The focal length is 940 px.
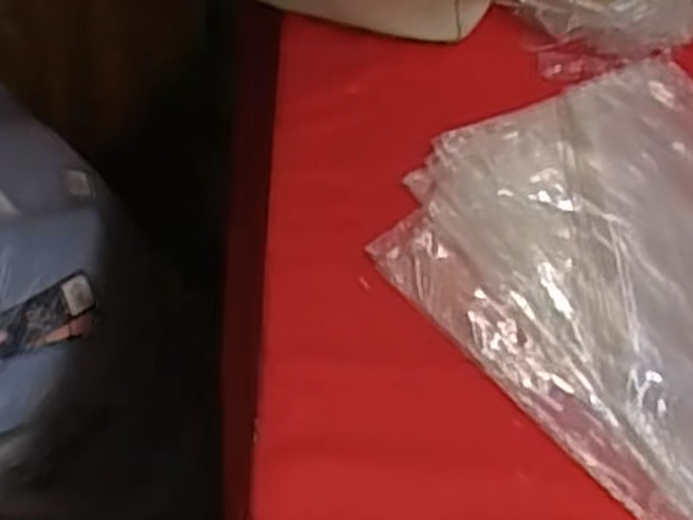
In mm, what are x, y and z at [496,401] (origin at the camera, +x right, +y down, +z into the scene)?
(95, 90, 639)

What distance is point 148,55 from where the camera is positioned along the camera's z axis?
1.001m

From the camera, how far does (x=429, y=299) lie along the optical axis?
0.669 metres

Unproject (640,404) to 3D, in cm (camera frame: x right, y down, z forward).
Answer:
(18.7, 9.1, 64.7)

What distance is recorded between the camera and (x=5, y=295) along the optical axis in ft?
2.968

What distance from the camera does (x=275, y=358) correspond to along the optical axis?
621 millimetres

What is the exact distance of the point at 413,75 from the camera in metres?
0.809

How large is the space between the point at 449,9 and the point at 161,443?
0.580 metres

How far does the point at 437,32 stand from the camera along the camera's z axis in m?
0.818

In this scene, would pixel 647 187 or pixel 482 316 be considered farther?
pixel 647 187

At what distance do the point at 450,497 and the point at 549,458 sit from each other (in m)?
0.070

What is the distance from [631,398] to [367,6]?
0.380 meters

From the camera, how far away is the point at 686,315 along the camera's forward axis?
695 mm

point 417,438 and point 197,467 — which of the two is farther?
point 197,467

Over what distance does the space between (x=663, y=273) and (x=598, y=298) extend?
0.060m

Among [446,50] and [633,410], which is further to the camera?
[446,50]

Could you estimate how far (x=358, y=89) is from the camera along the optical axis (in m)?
0.783

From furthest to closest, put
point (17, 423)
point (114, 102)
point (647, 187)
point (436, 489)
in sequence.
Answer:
point (114, 102)
point (17, 423)
point (647, 187)
point (436, 489)

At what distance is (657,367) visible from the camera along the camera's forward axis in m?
0.669

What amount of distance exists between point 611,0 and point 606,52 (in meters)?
0.043

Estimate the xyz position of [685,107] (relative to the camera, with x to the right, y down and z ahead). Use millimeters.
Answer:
(275, -127, 800)

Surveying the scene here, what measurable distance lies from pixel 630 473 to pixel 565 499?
51 mm

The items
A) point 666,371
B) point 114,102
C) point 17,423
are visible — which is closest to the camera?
point 666,371
